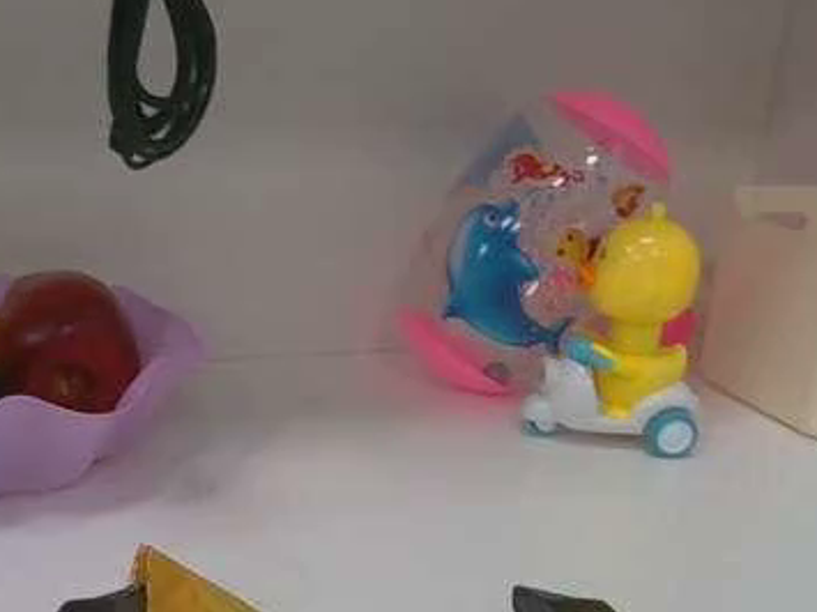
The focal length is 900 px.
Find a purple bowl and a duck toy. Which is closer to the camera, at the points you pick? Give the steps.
Purple bowl: pixel (26, 442), depth ≈ 36.5 cm
Duck toy: pixel (613, 383), depth ≈ 45.7 cm
Compare the depths: 36.5 < 45.7
Closer: purple bowl
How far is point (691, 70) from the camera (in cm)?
59.5
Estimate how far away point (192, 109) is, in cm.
31.3
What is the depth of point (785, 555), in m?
0.38
